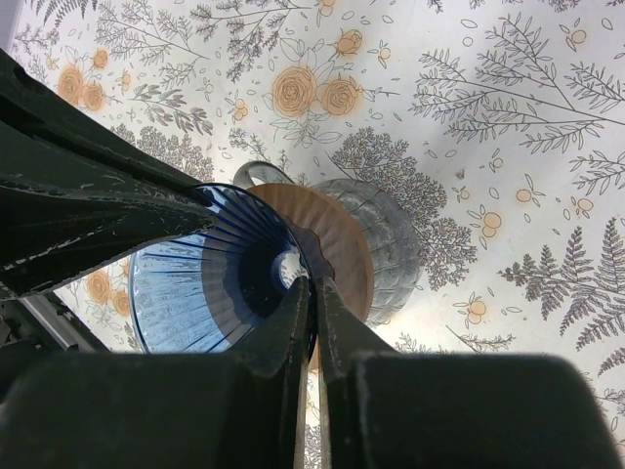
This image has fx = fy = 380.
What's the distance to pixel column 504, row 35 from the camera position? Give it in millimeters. 241 millimeters.
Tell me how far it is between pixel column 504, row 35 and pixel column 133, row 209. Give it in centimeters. 24.4 centimeters.
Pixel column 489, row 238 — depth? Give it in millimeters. 254 millimeters.
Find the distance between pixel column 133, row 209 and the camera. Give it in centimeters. 13.8 centimeters.
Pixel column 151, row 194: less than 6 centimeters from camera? No.
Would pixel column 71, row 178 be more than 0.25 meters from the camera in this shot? No.
